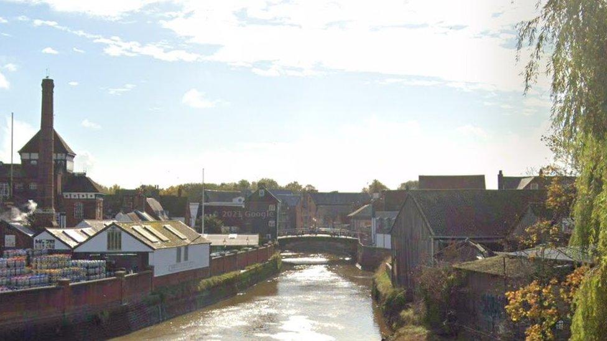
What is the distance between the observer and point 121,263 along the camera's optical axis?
152 feet

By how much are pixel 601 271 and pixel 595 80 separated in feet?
11.3

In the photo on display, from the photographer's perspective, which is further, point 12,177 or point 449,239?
point 12,177

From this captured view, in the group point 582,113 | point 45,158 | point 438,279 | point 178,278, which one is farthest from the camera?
point 45,158

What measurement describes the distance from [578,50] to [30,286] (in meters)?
32.9

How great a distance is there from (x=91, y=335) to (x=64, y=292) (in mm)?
2621

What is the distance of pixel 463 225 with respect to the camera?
42531mm

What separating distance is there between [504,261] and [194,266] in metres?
31.4

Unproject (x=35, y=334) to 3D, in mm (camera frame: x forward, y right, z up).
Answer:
(32531, -12469, -7629)

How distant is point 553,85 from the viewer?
13.6 meters

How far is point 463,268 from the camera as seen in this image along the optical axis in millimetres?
30172

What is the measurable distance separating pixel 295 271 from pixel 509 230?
137 feet

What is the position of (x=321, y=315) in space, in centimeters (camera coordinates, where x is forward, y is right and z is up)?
(4466, 113, -924)

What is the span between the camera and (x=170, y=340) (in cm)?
3628

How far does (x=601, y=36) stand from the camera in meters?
12.6

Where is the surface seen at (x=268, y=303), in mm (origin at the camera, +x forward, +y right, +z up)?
(51031, -2516, -9701)

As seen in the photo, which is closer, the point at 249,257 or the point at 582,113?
the point at 582,113

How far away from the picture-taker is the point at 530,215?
131 ft

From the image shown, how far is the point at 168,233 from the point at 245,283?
36.7ft

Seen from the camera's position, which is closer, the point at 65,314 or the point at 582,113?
the point at 582,113

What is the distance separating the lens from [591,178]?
1424 centimetres

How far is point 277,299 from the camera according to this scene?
5356cm

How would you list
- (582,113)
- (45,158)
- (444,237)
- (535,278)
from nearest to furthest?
(582,113) < (535,278) < (444,237) < (45,158)
